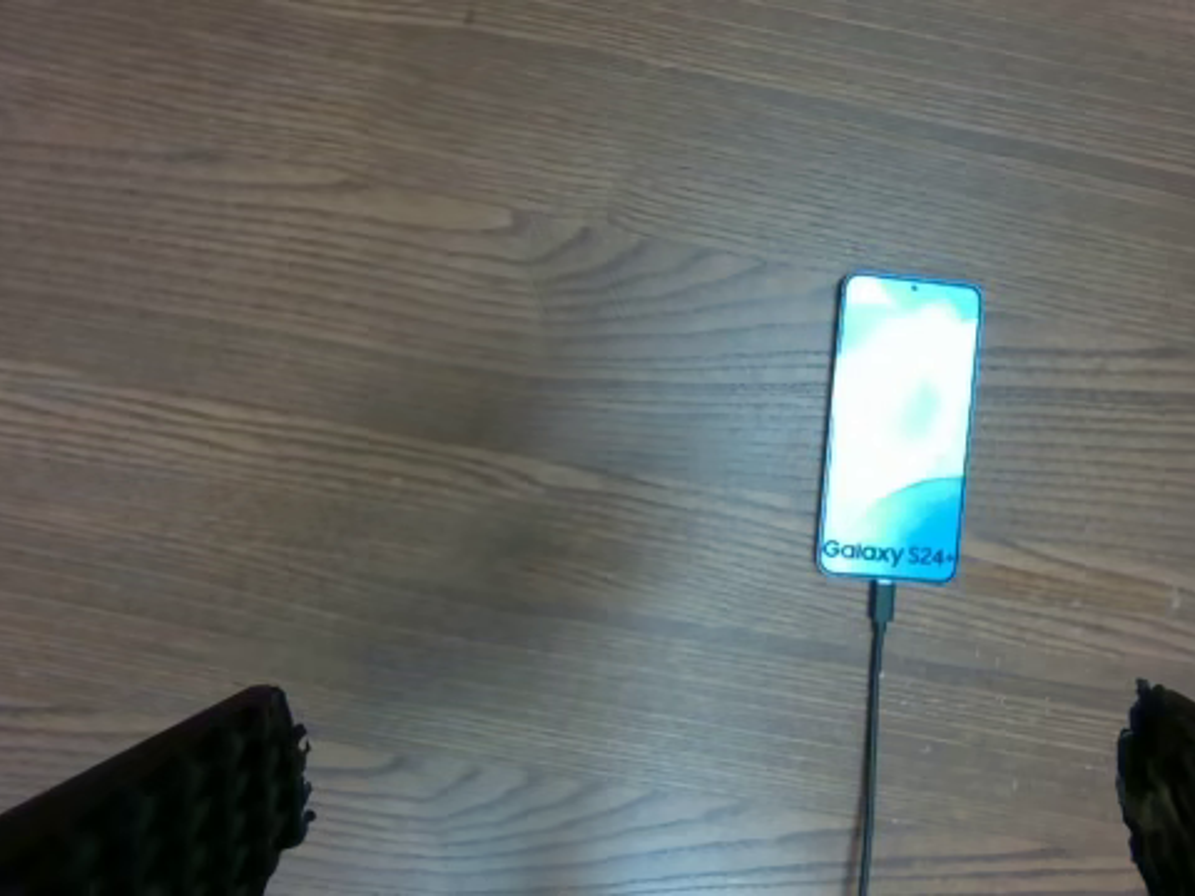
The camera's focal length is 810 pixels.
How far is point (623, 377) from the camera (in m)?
0.417
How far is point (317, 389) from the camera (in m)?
0.404
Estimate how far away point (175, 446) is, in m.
0.399
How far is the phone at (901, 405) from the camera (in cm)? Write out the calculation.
Real span ~ 15.6 cm
Edge pixels: (886, 577), (913, 277)
Apparent span = sqrt((913 - 886)**2 + (577 - 277)**2) = 301 px
Depth = focal length * real span / apparent span = 810 * 15.6 / 301 = 42.0 cm
